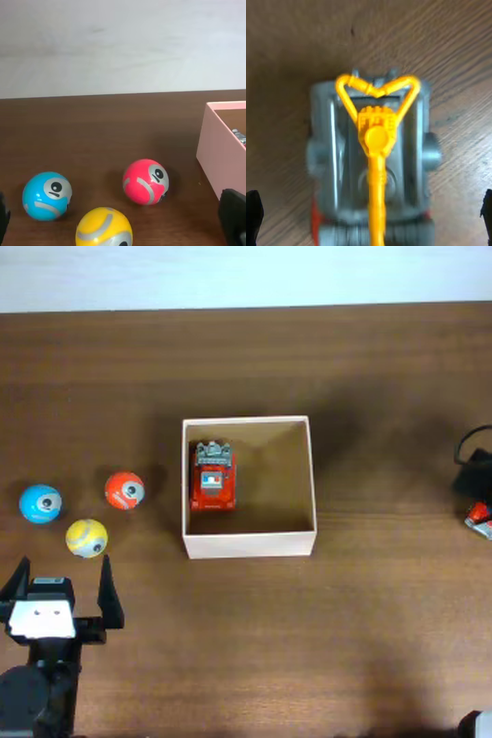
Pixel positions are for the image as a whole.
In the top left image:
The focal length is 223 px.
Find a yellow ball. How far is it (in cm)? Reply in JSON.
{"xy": [104, 229], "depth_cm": 20.8}
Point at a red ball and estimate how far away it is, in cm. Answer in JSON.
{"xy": [147, 182], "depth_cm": 26.7}
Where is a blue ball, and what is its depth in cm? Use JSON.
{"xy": [47, 195], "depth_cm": 25.0}
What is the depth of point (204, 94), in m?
0.606
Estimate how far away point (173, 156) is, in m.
0.385
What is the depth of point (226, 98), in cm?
57.5
